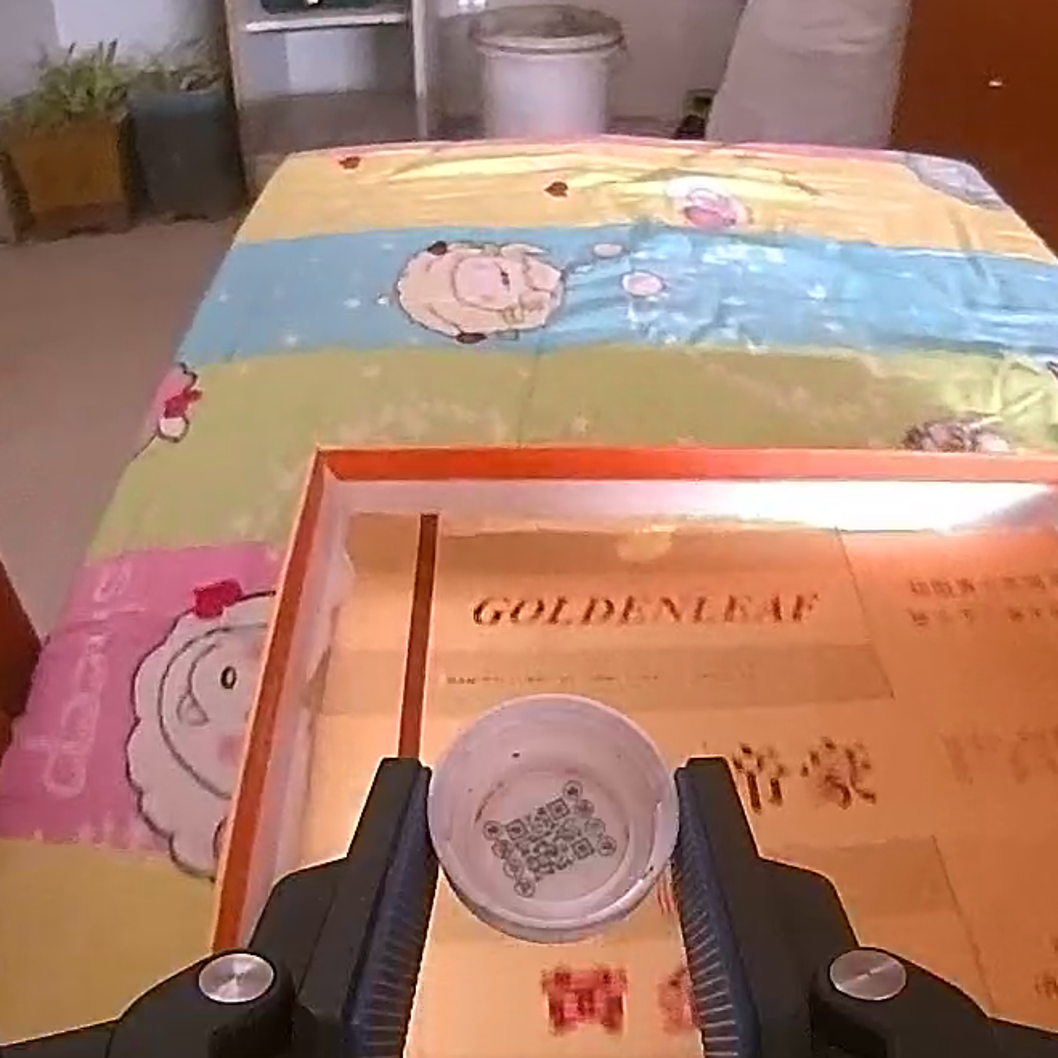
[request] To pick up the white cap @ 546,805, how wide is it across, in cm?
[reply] 3.0 cm.
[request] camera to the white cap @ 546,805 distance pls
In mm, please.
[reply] 116 mm.
